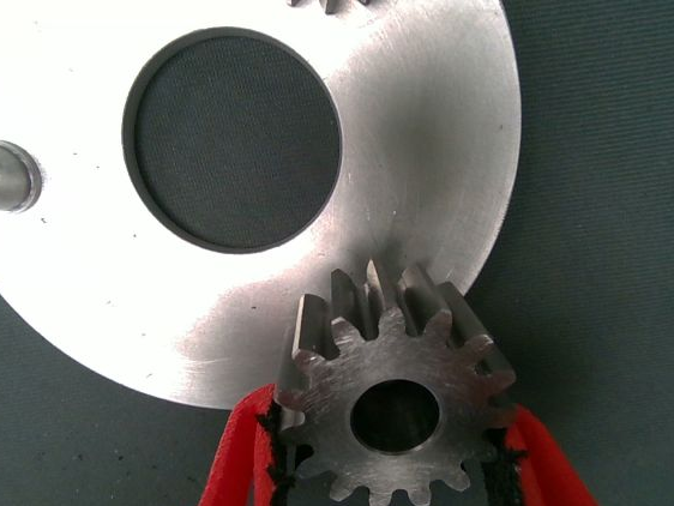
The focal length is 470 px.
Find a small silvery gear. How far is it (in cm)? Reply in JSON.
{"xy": [396, 402], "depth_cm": 8.3}
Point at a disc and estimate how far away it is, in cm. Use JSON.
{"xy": [426, 180], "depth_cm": 11.0}
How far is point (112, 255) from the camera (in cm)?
11.0
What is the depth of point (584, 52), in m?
0.11
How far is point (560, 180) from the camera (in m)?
0.12
